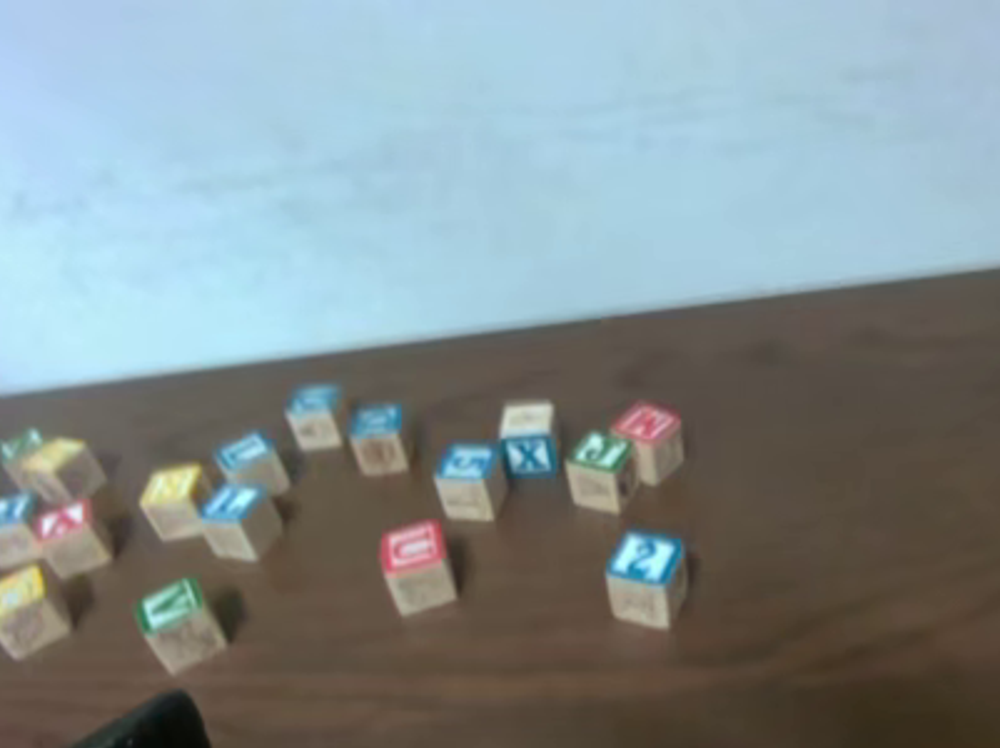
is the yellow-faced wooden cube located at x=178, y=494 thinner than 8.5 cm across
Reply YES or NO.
YES.

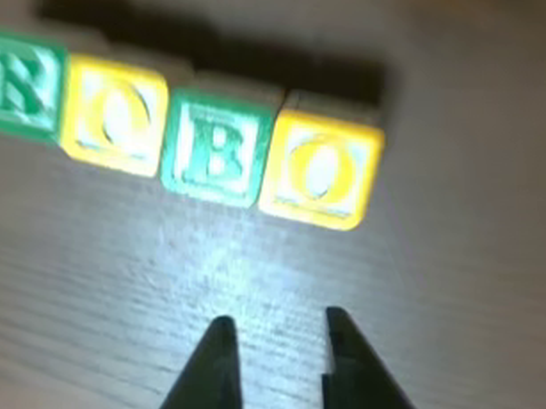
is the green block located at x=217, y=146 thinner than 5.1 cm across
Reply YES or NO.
YES.

